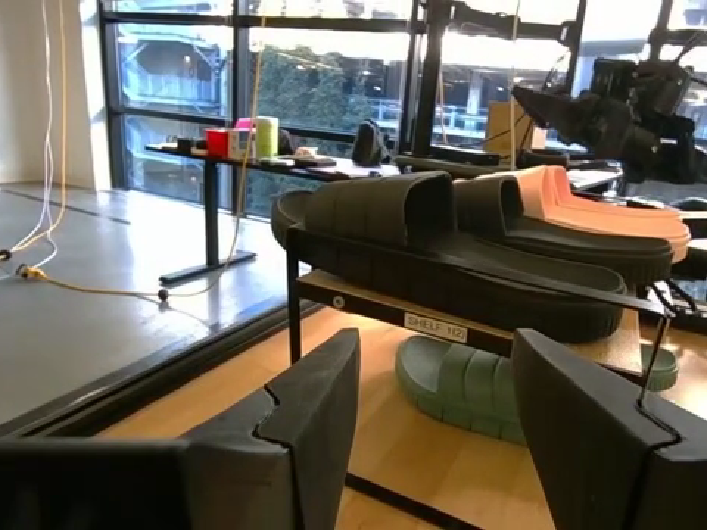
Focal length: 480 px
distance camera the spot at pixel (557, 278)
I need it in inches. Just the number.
10.3

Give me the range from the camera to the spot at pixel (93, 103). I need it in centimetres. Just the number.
462.6

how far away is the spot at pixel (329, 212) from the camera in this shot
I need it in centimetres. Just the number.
29.2

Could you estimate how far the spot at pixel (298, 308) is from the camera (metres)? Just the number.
0.334

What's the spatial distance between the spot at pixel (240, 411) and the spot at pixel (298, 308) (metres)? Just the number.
0.266

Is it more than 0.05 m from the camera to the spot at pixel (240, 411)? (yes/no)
yes

